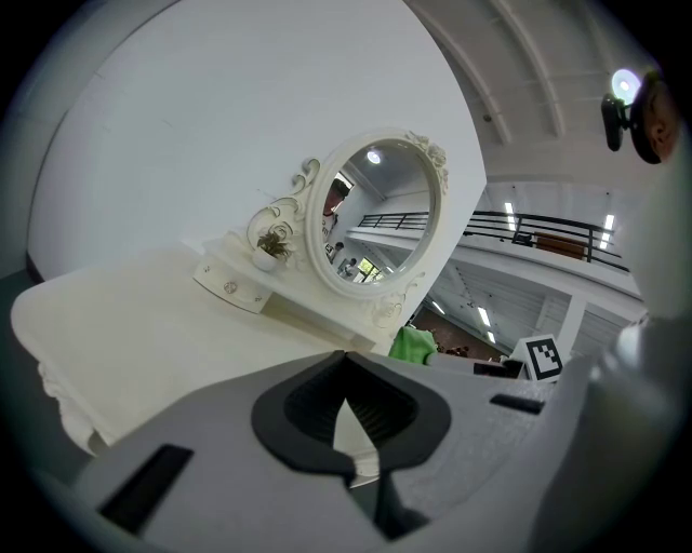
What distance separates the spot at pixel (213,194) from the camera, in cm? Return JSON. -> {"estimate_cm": 35.1}
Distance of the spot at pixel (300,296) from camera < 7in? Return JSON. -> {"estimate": false}
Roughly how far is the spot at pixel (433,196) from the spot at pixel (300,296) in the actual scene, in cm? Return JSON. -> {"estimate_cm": 68.1}
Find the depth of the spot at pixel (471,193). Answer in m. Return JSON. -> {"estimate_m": 0.753}
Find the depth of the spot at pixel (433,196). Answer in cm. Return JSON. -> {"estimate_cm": 63.0}
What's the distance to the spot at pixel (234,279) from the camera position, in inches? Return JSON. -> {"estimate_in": 12.0}
